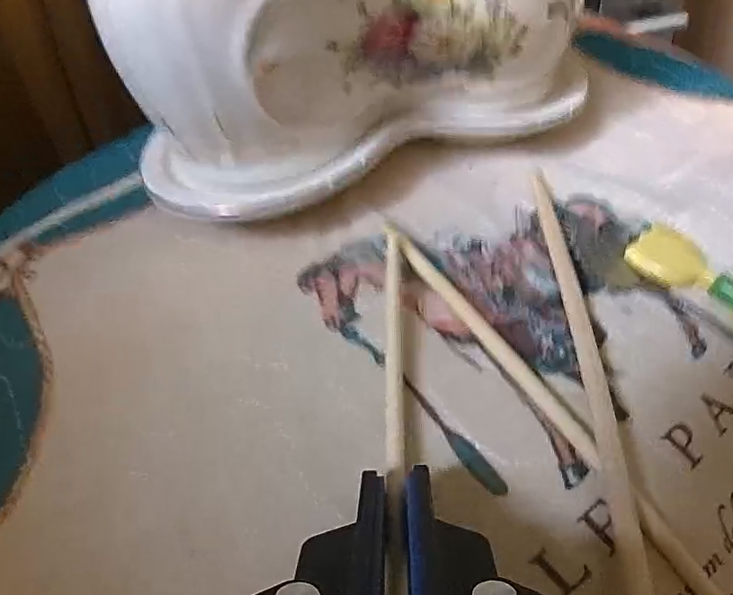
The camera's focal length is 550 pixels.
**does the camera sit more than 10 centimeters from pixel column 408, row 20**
yes

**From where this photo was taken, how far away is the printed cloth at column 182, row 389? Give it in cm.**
Somewhere near 15.7 centimeters.

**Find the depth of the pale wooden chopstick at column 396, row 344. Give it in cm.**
I'd estimate 15.8 centimeters.

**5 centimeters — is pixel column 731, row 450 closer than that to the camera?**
no

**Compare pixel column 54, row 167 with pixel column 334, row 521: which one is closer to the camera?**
Pixel column 334, row 521 is closest.

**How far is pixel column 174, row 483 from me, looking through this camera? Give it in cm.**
Maybe 13.7 centimeters.

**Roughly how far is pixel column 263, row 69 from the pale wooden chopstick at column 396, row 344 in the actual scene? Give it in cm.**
Looks like 8.7 centimeters.

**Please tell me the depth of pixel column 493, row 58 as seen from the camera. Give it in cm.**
17.4 centimeters, roughly.

